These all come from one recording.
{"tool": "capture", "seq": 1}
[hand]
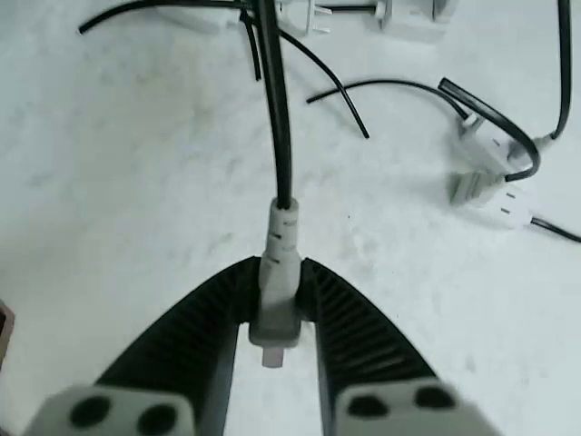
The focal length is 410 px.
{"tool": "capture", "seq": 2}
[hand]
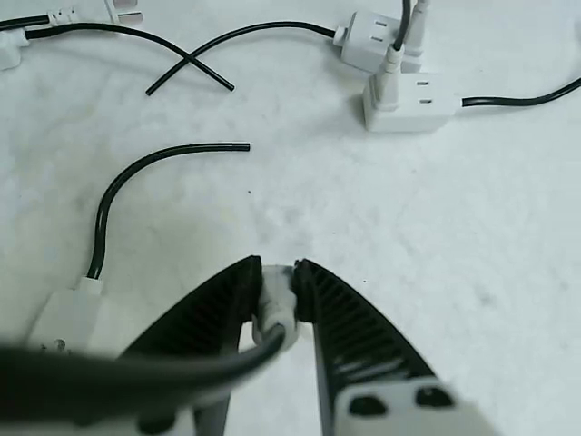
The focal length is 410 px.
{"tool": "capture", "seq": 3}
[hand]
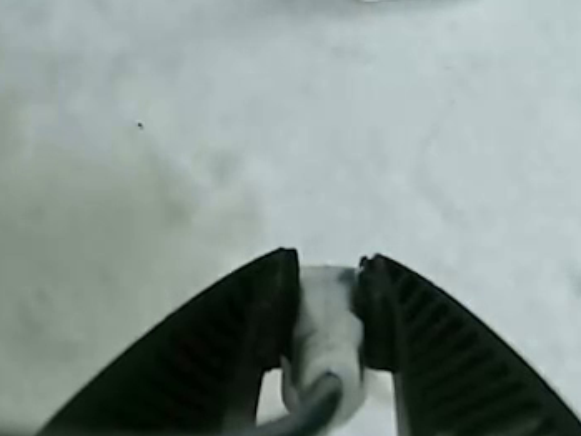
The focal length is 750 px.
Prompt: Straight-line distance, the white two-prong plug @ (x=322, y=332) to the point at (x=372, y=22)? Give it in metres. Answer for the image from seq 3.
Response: 0.147

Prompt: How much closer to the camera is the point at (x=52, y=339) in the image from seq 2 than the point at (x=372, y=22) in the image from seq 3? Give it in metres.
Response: 0.041

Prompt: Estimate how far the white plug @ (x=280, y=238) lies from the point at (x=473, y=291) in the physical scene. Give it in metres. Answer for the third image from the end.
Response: 0.237

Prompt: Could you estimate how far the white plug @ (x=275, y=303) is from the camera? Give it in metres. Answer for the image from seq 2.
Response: 0.121

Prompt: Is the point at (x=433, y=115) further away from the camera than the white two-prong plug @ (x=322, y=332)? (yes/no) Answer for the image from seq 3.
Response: Yes.

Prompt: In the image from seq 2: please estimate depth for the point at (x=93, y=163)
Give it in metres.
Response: 0.233

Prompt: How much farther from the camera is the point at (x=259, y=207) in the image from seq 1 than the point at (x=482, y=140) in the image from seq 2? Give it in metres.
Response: 0.044

